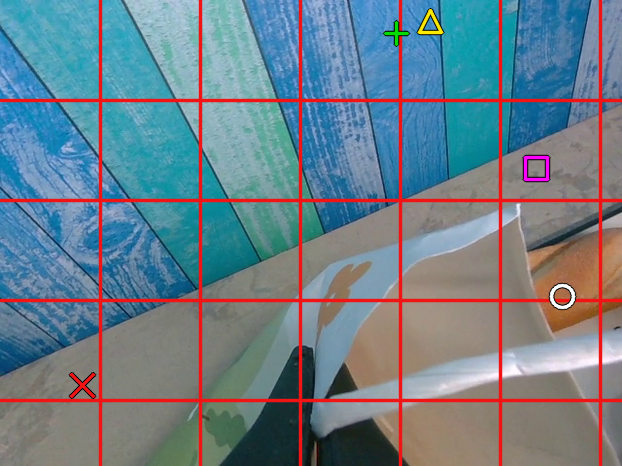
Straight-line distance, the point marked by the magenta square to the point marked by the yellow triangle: 23.0 centimetres.
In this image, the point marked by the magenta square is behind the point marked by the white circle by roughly 17.6 centimetres.
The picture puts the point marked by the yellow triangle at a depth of 39.4 centimetres.
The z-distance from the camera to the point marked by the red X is 43.0 centimetres.
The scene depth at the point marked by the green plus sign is 39.2 centimetres.
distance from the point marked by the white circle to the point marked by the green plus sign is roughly 29.7 centimetres
